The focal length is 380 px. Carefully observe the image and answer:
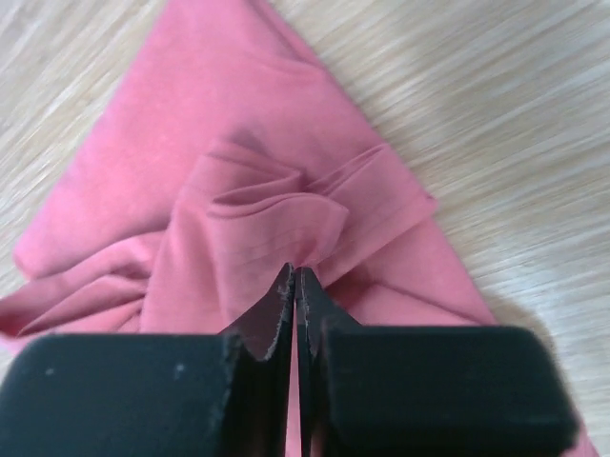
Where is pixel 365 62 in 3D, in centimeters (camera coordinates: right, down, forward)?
(2.5, -7.1, 15.7)

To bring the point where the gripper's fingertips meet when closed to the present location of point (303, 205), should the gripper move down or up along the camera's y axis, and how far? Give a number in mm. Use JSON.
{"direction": "up", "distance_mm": 28}

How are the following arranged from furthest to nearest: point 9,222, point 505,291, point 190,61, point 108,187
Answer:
1. point 9,222
2. point 108,187
3. point 190,61
4. point 505,291

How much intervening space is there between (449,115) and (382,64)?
35 millimetres

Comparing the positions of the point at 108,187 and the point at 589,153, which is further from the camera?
the point at 108,187

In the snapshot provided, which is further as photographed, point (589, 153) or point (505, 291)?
point (505, 291)

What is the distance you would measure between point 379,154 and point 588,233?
0.084 metres

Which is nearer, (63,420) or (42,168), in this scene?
(63,420)

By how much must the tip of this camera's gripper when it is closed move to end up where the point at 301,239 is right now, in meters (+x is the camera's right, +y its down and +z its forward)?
(0.002, -0.015, 0.001)

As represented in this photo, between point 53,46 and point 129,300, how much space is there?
16.4 centimetres

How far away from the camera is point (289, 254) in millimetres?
151

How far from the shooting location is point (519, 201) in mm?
146

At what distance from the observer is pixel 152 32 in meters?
0.187

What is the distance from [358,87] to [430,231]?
0.069 meters

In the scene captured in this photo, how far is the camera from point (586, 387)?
153 mm

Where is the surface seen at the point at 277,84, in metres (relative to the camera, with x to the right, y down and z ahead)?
(-0.012, -0.065, 0.165)

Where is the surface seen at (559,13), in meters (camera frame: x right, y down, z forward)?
(0.087, -0.075, 0.128)

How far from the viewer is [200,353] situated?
0.108ft

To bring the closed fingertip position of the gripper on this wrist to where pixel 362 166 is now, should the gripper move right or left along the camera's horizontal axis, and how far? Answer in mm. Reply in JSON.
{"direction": "right", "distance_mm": 26}

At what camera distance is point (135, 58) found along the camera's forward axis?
194 millimetres

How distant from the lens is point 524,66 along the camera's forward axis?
0.135 m

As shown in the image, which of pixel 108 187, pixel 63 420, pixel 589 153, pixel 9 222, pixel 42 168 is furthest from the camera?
pixel 9 222

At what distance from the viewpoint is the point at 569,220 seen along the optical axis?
14.1cm

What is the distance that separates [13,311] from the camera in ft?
0.739

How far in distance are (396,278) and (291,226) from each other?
0.168 ft

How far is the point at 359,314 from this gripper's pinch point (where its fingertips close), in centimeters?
3.5

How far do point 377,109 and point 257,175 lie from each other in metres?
0.059
